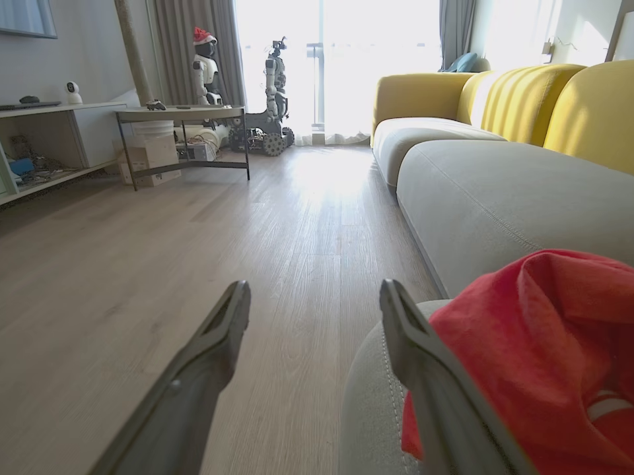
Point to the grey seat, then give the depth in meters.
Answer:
[523,204], 0.663 meters

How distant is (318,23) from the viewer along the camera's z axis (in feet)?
11.173

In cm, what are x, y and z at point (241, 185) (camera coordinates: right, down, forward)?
(-50.2, -34.7, 219.4)

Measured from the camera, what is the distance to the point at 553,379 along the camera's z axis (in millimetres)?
175

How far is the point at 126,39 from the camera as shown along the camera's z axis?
2.395 meters

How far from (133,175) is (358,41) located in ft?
8.814

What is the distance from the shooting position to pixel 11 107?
1.594 metres

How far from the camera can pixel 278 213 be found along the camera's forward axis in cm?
167.4

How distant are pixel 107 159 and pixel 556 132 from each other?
2402mm

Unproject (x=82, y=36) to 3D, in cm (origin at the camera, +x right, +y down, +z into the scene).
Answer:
(-166.1, -142.9, 226.5)

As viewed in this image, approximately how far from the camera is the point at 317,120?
3761 mm

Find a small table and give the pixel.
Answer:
(187,115)

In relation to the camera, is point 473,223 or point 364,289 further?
point 364,289

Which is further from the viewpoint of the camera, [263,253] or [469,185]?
[263,253]

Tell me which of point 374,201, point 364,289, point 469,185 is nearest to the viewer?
point 469,185

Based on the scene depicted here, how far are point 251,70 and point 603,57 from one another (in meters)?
3.058

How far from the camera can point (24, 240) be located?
55.83 inches

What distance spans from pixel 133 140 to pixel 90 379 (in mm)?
1759

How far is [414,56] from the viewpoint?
3460 millimetres
